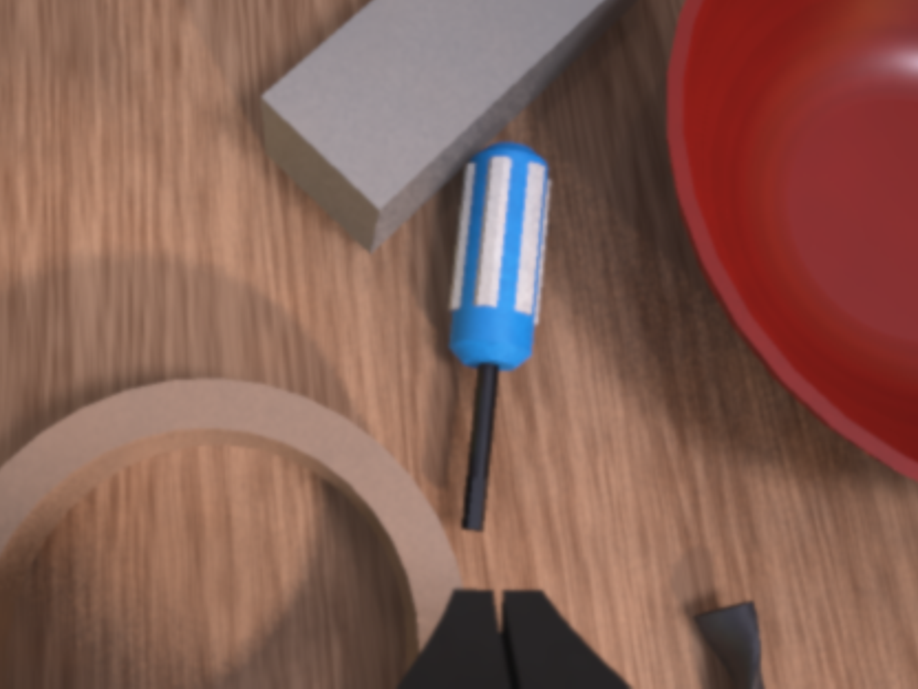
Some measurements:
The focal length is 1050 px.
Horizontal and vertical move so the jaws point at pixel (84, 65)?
Left by 3.3 in / up by 2.1 in

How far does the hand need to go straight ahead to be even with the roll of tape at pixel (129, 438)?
2.4 in

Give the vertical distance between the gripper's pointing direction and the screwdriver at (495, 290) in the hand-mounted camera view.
Up by 0.5 in

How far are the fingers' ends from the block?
4.8 in

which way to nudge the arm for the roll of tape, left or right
Left

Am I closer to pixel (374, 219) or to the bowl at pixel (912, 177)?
Pixel (374, 219)

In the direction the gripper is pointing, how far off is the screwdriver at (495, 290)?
3.5 in

